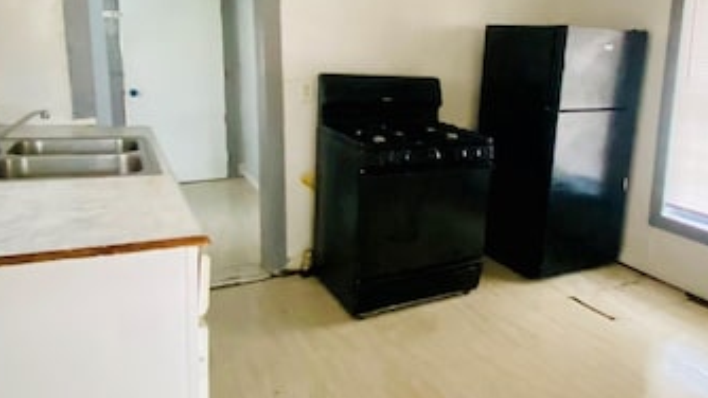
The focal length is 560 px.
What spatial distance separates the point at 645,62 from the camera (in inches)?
125

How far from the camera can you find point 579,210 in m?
3.29

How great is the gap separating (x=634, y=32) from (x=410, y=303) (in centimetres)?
209

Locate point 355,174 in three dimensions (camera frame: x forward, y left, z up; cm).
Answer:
(278, -2, 13)

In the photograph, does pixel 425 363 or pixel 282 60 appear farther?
pixel 282 60

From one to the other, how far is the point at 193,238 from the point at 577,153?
2464 mm

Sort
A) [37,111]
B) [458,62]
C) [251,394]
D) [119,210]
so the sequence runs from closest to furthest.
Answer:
[119,210], [251,394], [37,111], [458,62]

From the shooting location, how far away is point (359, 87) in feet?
10.8

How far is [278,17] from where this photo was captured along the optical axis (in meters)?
3.08

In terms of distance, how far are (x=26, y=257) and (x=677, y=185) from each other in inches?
125

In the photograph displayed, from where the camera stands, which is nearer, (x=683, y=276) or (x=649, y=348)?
(x=649, y=348)

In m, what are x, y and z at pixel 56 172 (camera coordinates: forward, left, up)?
(2.31, 1.08, 0.11)

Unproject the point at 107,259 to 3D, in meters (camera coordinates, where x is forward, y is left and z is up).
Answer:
(1.36, 0.53, -0.13)

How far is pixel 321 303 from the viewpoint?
3.13 metres

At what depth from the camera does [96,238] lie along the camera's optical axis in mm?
1407

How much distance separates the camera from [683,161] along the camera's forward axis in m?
3.05

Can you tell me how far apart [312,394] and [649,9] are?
2.84 m

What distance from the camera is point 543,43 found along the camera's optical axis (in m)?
3.06

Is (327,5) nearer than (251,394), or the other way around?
(251,394)

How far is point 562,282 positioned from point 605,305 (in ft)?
1.12

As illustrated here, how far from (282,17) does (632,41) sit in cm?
207

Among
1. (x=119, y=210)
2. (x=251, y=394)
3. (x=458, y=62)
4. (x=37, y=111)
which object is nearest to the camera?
(x=119, y=210)

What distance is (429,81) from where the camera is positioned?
137 inches
